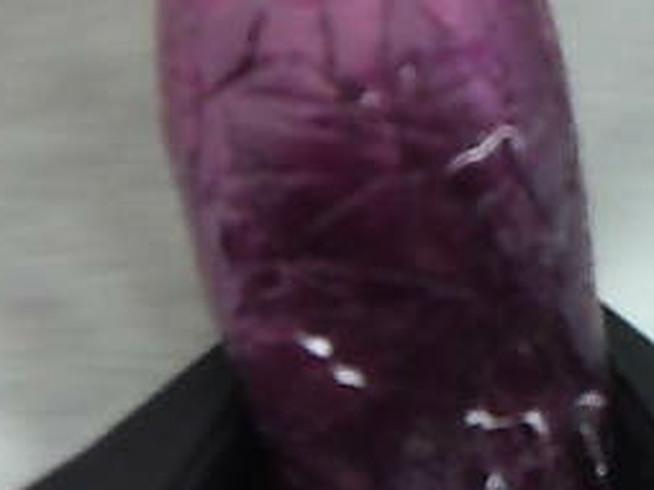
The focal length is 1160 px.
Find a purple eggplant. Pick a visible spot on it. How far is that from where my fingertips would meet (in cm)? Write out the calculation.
Where the fingertips would meet: at (434, 339), depth ≈ 13.3 cm
Purple eggplant: at (393, 260), depth ≈ 8.9 cm
Forward = object depth − fingertip depth = 8.9 − 13.3 = -4.4 cm
Right of the fingertips ≈ -0.3 cm
Down from the fingertips ≈ -1.5 cm
Straight-line distance = √(forward² + right² + down²) = √((-4.4)² + (-0.3)² + (-1.5)²) = 4.7 cm
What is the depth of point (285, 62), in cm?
8.6
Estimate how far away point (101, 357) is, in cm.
14.5
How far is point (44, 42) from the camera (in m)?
0.14
